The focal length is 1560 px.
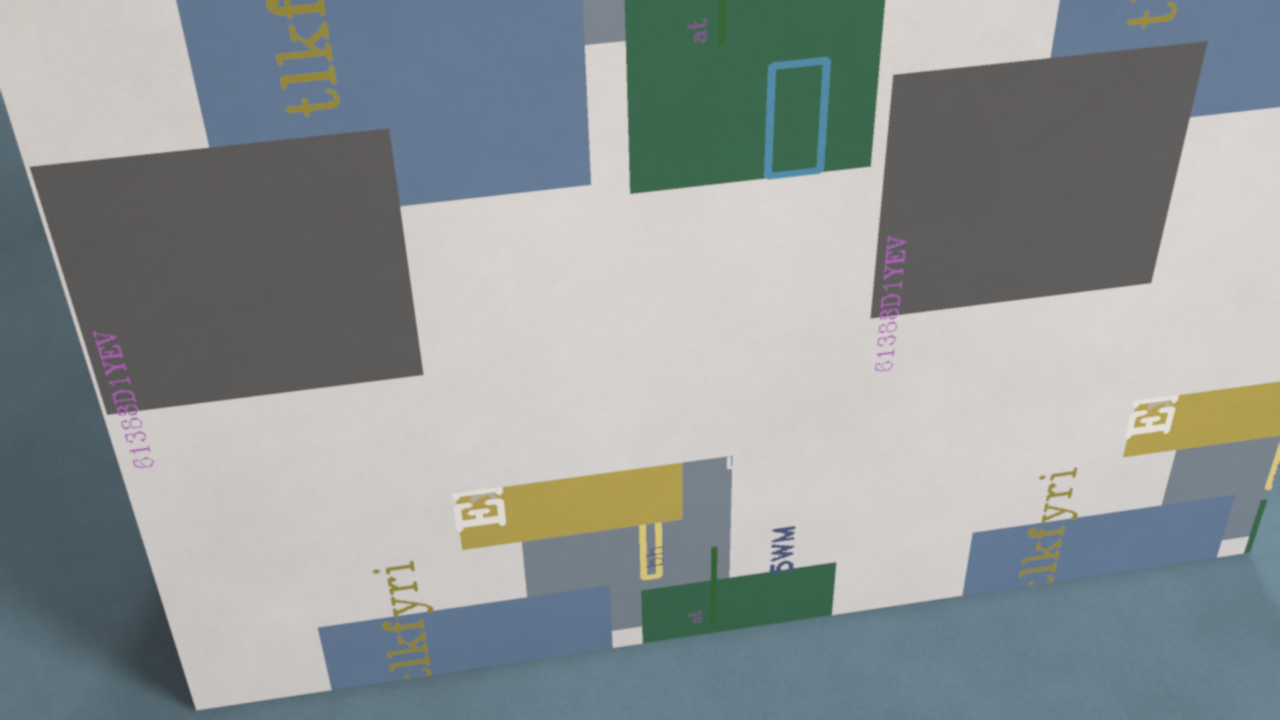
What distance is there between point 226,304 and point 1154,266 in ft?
0.499

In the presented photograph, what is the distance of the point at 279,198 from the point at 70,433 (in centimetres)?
15.4

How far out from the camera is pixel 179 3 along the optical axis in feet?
0.672

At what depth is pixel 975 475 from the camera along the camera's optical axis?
0.945ft

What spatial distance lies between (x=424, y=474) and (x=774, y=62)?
0.302 feet

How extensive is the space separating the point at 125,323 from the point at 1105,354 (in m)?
0.164

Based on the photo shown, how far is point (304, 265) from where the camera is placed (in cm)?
23.4

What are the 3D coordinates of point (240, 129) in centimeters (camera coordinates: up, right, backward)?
(3.2, -5.6, -21.8)

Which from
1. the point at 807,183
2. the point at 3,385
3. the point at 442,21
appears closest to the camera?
the point at 442,21

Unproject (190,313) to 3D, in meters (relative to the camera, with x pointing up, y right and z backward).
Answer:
(0.007, -0.068, -0.236)

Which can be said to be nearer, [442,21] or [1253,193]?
[442,21]

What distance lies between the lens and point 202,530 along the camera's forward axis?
0.263 m

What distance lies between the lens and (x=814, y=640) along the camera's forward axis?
30.2 centimetres

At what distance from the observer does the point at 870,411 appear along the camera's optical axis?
10.76 inches

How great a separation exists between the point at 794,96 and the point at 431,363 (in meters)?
0.071

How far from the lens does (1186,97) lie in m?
0.243

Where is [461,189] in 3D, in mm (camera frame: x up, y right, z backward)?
(25, -26, -230)

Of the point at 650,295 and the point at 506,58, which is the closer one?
the point at 506,58

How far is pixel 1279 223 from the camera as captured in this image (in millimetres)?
263

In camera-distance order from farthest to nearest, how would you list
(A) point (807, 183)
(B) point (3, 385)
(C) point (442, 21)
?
(B) point (3, 385)
(A) point (807, 183)
(C) point (442, 21)

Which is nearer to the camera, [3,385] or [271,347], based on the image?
[271,347]

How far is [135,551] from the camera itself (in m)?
0.324

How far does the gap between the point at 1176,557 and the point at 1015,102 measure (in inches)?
4.73
